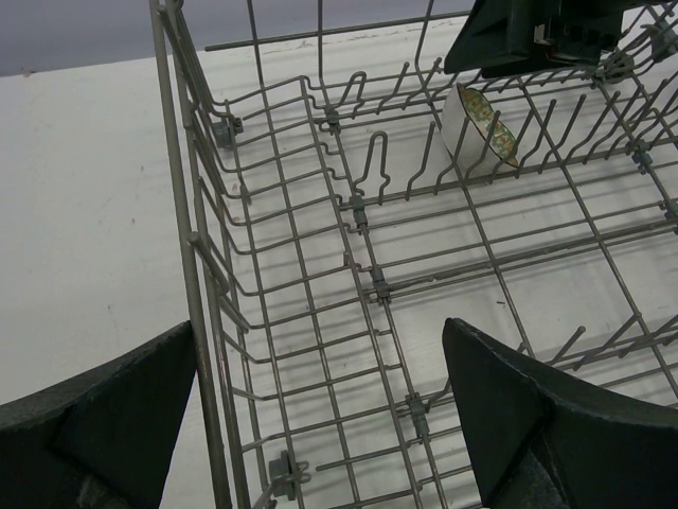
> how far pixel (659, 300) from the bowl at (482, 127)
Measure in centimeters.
Approx. 23.7 centimeters.
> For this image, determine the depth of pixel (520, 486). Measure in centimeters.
Approx. 8.9 centimeters.
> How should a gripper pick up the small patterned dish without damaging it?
Gently, by its rim
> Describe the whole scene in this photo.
A grey wire dish rack sits on a white surface, with rows of prongs and small grey clips along its wires. A small dish with a speckled, greenish inside stands tilted among the prongs near the top. Dark gripper parts show at the bottom, and another dark object is at the upper right.
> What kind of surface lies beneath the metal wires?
A white, slightly marked flat surface
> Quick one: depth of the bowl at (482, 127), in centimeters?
Approx. 38.7 centimeters.
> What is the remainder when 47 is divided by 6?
The remainder is 5, because 6 times 7 is 42.
